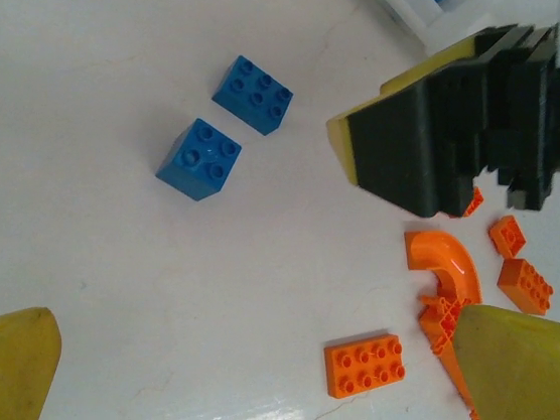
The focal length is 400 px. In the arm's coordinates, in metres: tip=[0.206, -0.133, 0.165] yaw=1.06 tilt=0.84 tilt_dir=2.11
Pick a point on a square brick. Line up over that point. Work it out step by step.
Square brick: at (199, 159)
Where the gripper would land: (125, 302)
Offset right in the image ≈ 0.026 m
Offset up in the image ≈ 0.076 m
Image right, in the arm's axes = (cos(yaw), sin(yaw)) = (cos(1.06), sin(1.06)) = (0.489, 0.872)
Image up, in the arm's axes = (-sin(yaw), cos(yaw)) = (-0.872, 0.489)
Move = offset right × image right + offset up × image up = 0.026 × (0.489, 0.872) + 0.076 × (-0.872, 0.489) = (-0.054, 0.060) m
Target = tip + move = (0.206, -0.133) + (-0.054, 0.060) = (0.152, -0.073) m
Length of the move = √((-0.054)² + 0.060²) = 0.081 m
Lined up already (within 0.02 m)? 0.081 ≥ 0.02, so no
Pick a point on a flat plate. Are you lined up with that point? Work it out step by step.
Flat plate: at (365, 367)
Where the gripper would land: (125, 302)
Offset right in the image ≈ 0.164 m
Offset up in the image ≈ -0.048 m
Image right, in the arm's axes = (cos(yaw), sin(yaw)) = (cos(1.06), sin(1.06)) = (0.489, 0.872)
Image up, in the arm's axes = (-sin(yaw), cos(yaw)) = (-0.872, 0.489)
Move = offset right × image right + offset up × image up = 0.164 × (0.489, 0.872) + (-0.048) × (-0.872, 0.489) = (0.122, 0.120) m
Target = tip + move = (0.206, -0.133) + (0.122, 0.120) = (0.328, -0.013) m
Length of the move = √(0.122² + 0.120²) = 0.171 m
Lined up (within 0.02 m)? 0.171 ≥ 0.02, so no
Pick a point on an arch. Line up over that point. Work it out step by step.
Arch: at (442, 261)
Where the gripper would land: (125, 302)
Offset right in the image ≈ 0.252 m
Offset up in the image ≈ 0.027 m
Image right, in the arm's axes = (cos(yaw), sin(yaw)) = (cos(1.06), sin(1.06)) = (0.489, 0.872)
Image up, in the arm's axes = (-sin(yaw), cos(yaw)) = (-0.872, 0.489)
Move = offset right × image right + offset up × image up = 0.252 × (0.489, 0.872) + 0.027 × (-0.872, 0.489) = (0.100, 0.233) m
Target = tip + move = (0.206, -0.133) + (0.100, 0.233) = (0.306, 0.100) m
Length of the move = √(0.100² + 0.233²) = 0.254 m
Lined up already (within 0.02 m)? 0.254 ≥ 0.02, so no
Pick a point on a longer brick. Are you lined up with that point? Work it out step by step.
Longer brick: at (254, 94)
Where the gripper would land: (125, 302)
Offset right in the image ≈ 0.070 m
Offset up in the image ≈ 0.133 m
Image right, in the arm's axes = (cos(yaw), sin(yaw)) = (cos(1.06), sin(1.06)) = (0.489, 0.872)
Image up, in the arm's axes = (-sin(yaw), cos(yaw)) = (-0.872, 0.489)
Move = offset right × image right + offset up × image up = 0.070 × (0.489, 0.872) + 0.133 × (-0.872, 0.489) = (-0.082, 0.126) m
Target = tip + move = (0.206, -0.133) + (-0.082, 0.126) = (0.124, -0.007) m
Length of the move = √((-0.082)² + 0.126²) = 0.150 m
Lined up (within 0.02 m)? 0.150 ≥ 0.02, so no
